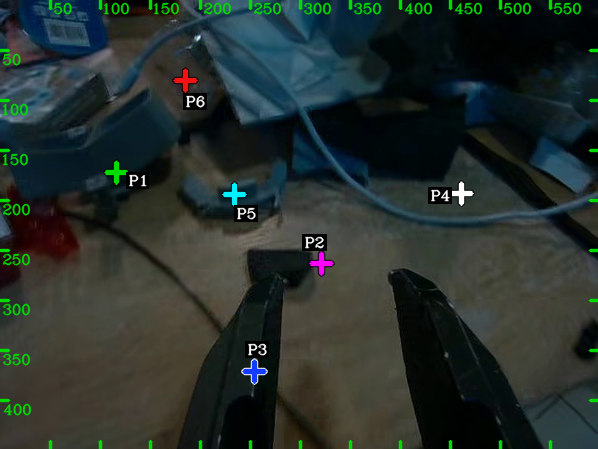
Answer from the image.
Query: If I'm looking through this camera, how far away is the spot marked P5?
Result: 23.2 centimeters
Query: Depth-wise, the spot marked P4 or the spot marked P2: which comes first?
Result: the spot marked P2
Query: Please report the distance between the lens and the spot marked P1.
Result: 21.3 centimeters
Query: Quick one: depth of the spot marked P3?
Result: 7.0 centimeters
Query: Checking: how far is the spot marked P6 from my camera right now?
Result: 30.6 centimeters
